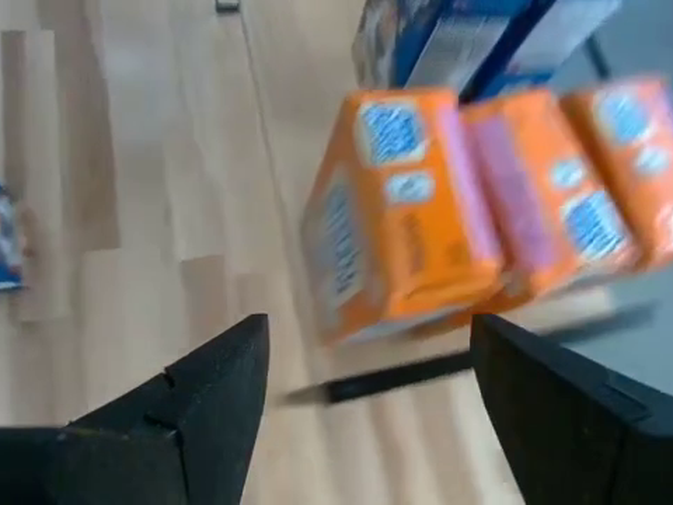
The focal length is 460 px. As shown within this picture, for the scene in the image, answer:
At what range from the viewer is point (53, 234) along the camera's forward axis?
0.38 metres

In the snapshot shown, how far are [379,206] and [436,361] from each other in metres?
0.11

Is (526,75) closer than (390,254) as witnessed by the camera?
No

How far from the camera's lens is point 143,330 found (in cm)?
36.6

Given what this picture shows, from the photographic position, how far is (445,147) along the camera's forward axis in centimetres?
15.1

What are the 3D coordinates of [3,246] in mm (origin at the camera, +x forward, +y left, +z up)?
(319, 237, 5)

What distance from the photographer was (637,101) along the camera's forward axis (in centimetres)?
17.5

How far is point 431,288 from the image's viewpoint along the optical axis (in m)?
0.14

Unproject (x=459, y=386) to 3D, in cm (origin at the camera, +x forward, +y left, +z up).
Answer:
(40.6, -10.9, -11.9)

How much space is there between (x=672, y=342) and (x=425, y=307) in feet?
5.53

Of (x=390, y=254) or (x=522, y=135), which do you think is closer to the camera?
(x=390, y=254)

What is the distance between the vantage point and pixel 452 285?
14.1cm

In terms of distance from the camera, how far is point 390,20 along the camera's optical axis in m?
0.24

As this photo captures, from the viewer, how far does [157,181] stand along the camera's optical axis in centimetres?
40.7

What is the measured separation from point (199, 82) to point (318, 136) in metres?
0.23

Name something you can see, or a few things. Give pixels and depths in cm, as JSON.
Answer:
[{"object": "orange boxes", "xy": [401, 211], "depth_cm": 14.1}]

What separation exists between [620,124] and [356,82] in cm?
17.5

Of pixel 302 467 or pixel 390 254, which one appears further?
pixel 302 467
